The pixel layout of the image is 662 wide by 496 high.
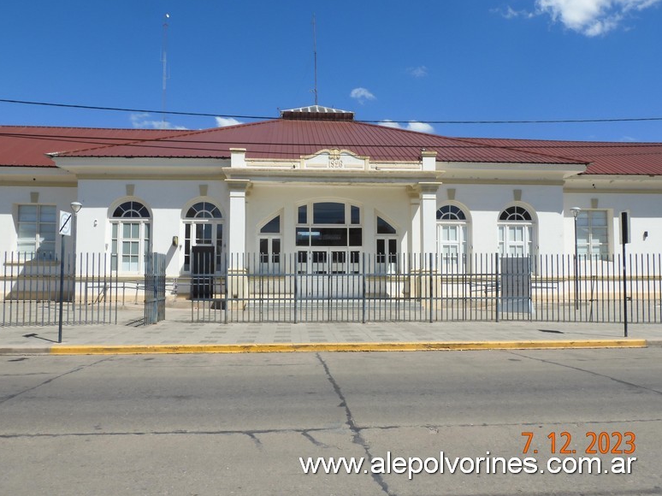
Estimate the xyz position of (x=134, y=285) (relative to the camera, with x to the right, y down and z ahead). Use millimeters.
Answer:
(-8118, 1537, 21603)

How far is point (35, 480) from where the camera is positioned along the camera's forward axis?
171 inches

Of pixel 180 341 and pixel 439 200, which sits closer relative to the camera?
pixel 180 341

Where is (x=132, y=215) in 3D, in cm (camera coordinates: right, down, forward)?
(-835, -135, 2204)

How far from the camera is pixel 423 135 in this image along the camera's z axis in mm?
26813

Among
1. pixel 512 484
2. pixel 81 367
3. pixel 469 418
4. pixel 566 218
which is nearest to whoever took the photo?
pixel 512 484

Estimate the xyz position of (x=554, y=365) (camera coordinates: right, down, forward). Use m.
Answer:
(4.16, 2.19, 9.74)

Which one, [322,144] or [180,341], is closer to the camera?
[180,341]

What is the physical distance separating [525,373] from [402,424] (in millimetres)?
3955

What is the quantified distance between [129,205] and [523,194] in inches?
669

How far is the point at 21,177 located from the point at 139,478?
22438mm

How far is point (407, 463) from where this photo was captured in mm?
4739

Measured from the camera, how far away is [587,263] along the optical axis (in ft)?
79.4

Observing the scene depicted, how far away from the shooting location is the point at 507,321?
53.1 ft

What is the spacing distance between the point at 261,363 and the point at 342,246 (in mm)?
12815

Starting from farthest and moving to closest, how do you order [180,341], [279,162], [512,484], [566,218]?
[566,218], [279,162], [180,341], [512,484]

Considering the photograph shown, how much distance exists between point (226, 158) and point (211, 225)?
9.52 ft

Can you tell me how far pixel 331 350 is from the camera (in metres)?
11.7

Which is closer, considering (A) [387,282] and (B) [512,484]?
(B) [512,484]

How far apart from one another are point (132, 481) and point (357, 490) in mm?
1861

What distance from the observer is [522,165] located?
73.8ft

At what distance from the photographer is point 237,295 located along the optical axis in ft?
53.3

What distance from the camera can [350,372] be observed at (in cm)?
911
